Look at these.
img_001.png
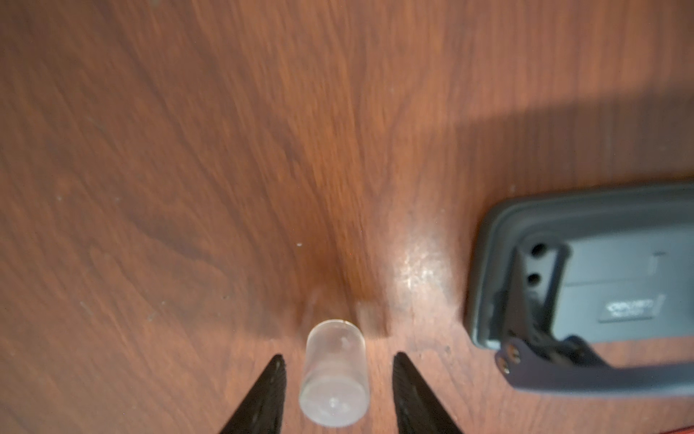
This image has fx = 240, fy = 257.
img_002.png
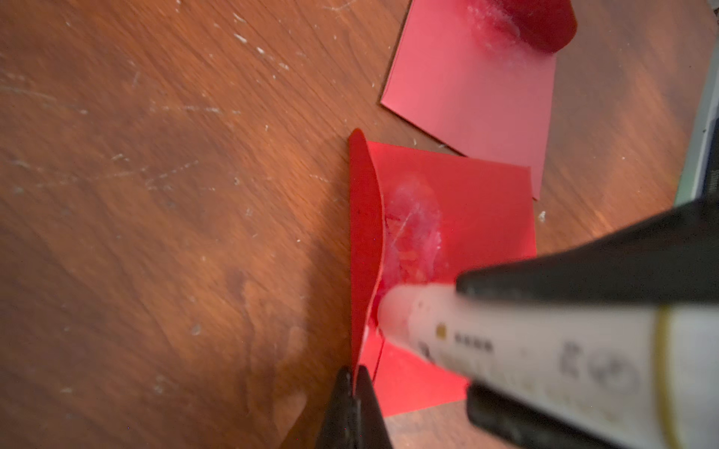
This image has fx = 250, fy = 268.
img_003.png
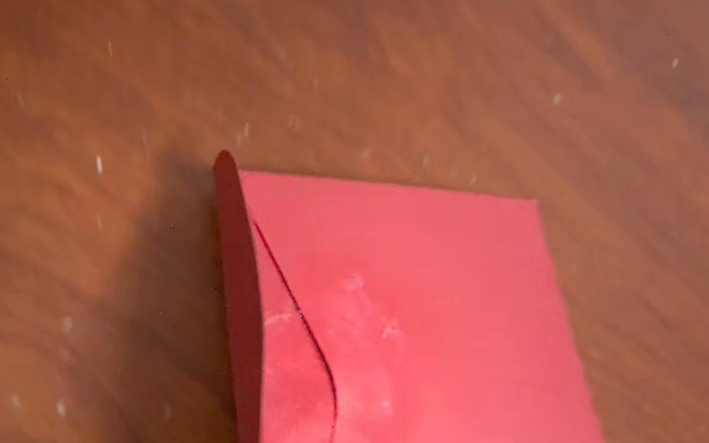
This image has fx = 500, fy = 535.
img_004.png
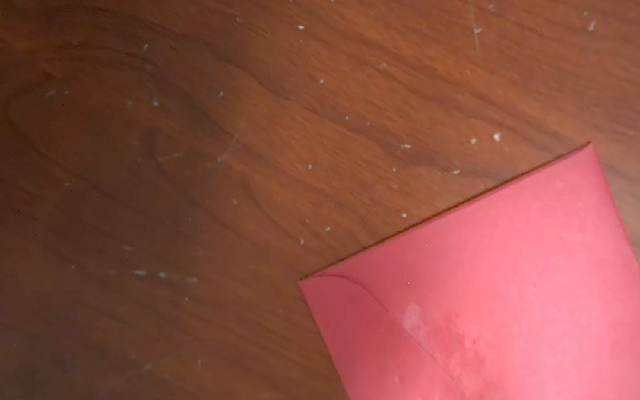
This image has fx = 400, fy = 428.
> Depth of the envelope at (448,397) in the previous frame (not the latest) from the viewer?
14 centimeters
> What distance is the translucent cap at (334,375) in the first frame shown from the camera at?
8 centimeters
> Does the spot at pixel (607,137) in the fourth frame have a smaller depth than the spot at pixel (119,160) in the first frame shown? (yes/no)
no
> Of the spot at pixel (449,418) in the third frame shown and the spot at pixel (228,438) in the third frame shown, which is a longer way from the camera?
the spot at pixel (449,418) in the third frame shown
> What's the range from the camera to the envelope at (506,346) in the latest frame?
13 centimeters
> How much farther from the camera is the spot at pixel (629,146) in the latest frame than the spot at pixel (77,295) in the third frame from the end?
4 centimeters
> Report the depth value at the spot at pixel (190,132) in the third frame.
13 centimeters
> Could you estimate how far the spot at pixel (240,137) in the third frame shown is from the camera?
14 centimeters
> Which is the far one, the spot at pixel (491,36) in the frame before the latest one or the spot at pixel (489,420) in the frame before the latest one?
the spot at pixel (491,36) in the frame before the latest one
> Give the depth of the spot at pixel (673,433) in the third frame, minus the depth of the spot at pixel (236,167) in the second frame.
8 centimeters
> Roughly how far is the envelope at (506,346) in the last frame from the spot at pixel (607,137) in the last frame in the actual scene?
8 centimeters
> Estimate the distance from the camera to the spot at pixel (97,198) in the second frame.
8 centimeters
